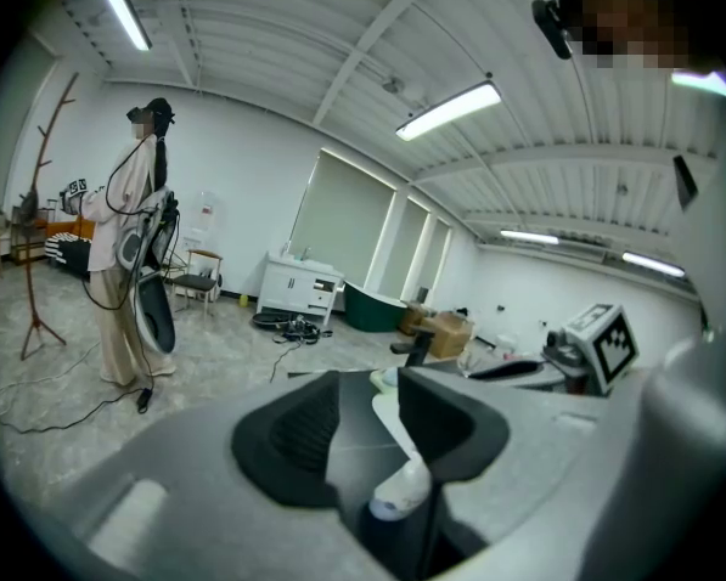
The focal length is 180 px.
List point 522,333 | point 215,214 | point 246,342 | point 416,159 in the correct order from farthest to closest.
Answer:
point 522,333 → point 416,159 → point 215,214 → point 246,342

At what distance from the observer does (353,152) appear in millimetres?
2528

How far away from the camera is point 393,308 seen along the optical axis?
9.630 ft

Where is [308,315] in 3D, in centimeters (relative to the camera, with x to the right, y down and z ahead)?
(-80.0, 37.0, 262.6)

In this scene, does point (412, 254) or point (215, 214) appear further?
point (412, 254)

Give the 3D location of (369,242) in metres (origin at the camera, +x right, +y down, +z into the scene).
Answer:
(0.110, -0.857, 3.192)

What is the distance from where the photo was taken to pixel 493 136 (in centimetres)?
138.9

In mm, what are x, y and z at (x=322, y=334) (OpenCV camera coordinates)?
(-505, 564, 2266)

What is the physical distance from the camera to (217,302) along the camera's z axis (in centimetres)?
202.3

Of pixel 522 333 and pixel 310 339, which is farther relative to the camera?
pixel 522 333

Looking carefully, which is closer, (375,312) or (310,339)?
(310,339)

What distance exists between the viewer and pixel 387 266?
139.26 inches

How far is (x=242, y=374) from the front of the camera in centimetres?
118.7

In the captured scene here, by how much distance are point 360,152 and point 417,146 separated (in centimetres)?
97.2

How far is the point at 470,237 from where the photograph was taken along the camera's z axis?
425.5cm

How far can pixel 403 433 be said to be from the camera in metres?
0.352

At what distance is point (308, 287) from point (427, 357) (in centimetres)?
195.1

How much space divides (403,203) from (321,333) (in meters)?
2.680

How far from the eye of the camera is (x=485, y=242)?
432.2cm

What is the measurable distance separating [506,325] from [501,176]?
340.9 centimetres

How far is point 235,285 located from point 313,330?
1.334 metres

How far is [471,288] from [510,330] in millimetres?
1498

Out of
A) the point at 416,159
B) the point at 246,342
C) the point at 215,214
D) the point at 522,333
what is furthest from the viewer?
the point at 522,333
